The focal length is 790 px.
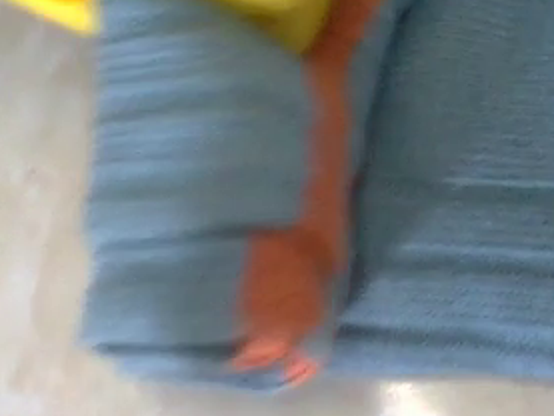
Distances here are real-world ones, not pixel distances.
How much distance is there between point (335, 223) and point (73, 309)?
6.0 cm

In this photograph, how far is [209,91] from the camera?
111 millimetres

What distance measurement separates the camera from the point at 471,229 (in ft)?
0.419

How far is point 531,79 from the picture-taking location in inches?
5.37

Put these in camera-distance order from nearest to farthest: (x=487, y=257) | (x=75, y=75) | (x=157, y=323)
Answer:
(x=157, y=323) < (x=487, y=257) < (x=75, y=75)

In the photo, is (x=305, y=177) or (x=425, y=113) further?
(x=425, y=113)

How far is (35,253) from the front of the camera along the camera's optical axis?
0.515 ft

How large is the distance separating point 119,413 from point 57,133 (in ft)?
0.205

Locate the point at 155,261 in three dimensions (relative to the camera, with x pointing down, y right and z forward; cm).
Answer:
(0.7, -1.7, 10.9)

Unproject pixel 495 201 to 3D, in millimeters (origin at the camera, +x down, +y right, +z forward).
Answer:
(-1, 35, 129)

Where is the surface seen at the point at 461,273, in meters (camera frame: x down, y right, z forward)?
(0.011, 0.029, 0.126)

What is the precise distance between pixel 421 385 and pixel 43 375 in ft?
0.230

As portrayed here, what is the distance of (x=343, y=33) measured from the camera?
12.9cm

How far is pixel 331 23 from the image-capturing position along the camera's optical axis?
129 mm

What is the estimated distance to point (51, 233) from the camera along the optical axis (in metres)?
0.158

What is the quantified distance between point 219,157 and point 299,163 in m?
0.013

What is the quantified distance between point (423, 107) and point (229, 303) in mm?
54

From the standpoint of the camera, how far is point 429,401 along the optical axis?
127mm

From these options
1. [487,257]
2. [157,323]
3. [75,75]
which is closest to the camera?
[157,323]

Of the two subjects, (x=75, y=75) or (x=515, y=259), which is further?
(x=75, y=75)

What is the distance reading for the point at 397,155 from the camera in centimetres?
13.6
